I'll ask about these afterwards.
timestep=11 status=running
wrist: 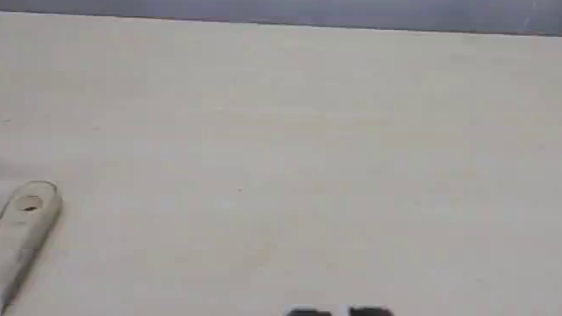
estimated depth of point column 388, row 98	57 centimetres.
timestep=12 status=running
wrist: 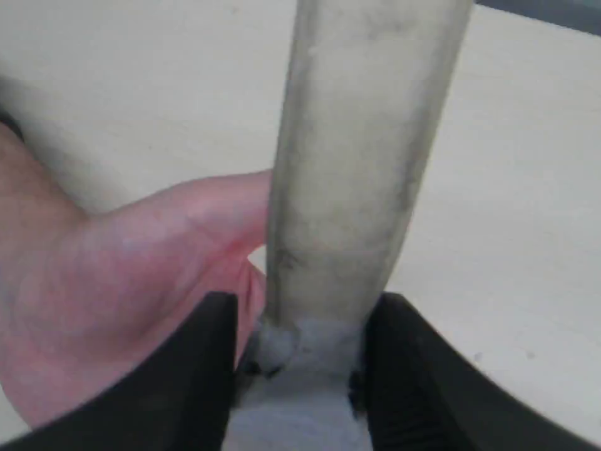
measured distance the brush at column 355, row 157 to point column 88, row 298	10 centimetres.
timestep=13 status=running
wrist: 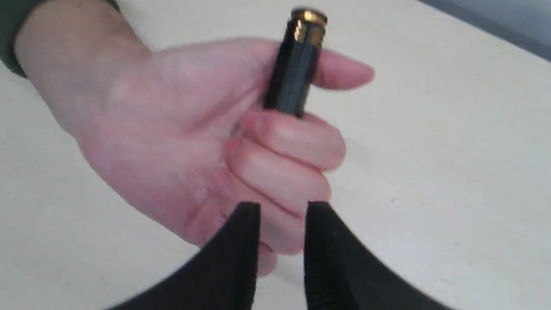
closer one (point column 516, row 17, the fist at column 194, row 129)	The fist at column 194, row 129.
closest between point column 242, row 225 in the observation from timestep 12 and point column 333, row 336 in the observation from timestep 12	Point column 333, row 336 in the observation from timestep 12.
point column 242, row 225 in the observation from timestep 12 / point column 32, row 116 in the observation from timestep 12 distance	21 centimetres.
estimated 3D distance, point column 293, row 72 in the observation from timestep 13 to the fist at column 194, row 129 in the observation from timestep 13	5 centimetres.
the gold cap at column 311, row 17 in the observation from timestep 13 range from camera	17 centimetres.
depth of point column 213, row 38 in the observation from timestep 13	34 centimetres.
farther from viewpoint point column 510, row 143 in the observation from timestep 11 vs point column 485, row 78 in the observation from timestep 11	Point column 485, row 78 in the observation from timestep 11.
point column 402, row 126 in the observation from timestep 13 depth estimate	33 centimetres.
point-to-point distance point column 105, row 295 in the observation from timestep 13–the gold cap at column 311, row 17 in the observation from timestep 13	24 centimetres.
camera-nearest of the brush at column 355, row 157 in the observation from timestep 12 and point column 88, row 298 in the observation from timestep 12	The brush at column 355, row 157 in the observation from timestep 12.
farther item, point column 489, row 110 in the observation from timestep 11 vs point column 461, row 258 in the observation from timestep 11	Point column 489, row 110 in the observation from timestep 11.
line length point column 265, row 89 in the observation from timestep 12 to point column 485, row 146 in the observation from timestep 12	12 centimetres.
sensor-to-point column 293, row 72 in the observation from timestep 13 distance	17 centimetres.
